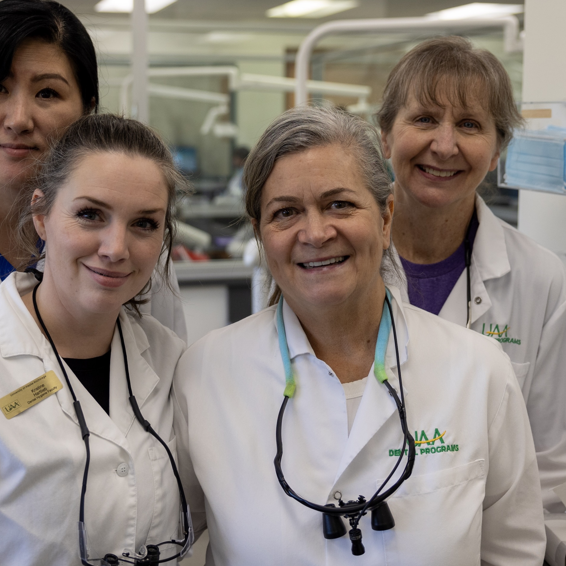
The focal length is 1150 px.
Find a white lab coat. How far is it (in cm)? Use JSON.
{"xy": [531, 342], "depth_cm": 157.7}
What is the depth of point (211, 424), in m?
1.336
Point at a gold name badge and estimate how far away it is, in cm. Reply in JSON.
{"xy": [30, 394], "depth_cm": 125.3}
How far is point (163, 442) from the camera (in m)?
1.309
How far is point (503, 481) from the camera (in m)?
1.332
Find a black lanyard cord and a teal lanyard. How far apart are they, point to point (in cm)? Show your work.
Black lanyard cord: pixel (85, 440), depth: about 124.7 cm
Teal lanyard: pixel (376, 356), depth: about 132.6 cm
Difference in the image plane: about 34.0 cm
Depth difference = 132.6 - 124.7 = 7.9 cm
Straight-line distance = sqrt(difference in the image plane^2 + depth difference^2) = sqrt(34.0^2 + 7.9^2) = 34.9 cm
